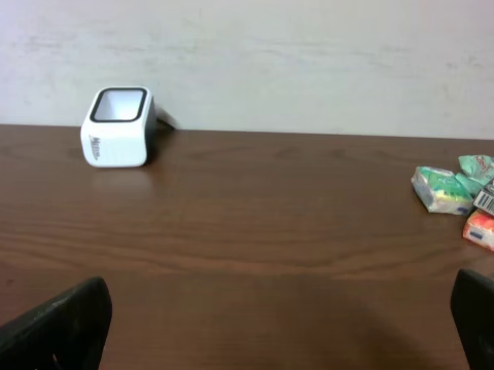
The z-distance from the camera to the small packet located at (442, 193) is 16.0in.
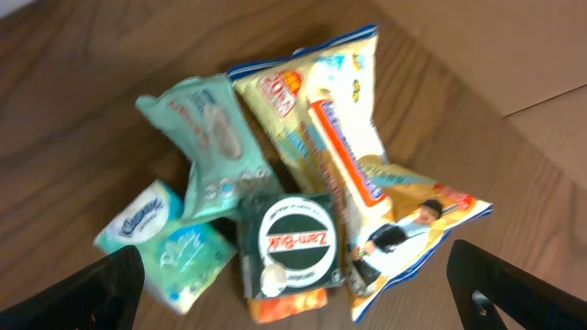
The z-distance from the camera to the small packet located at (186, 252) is 7.6in.
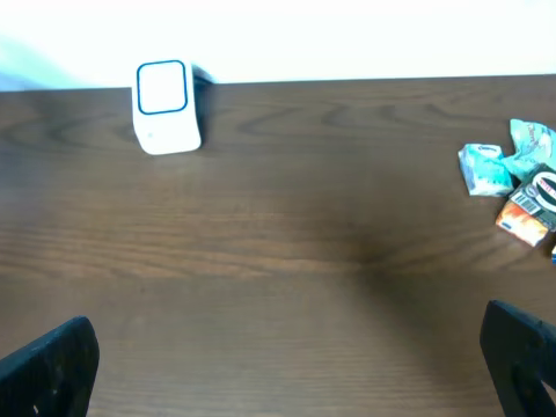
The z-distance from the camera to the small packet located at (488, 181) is 19.7in.
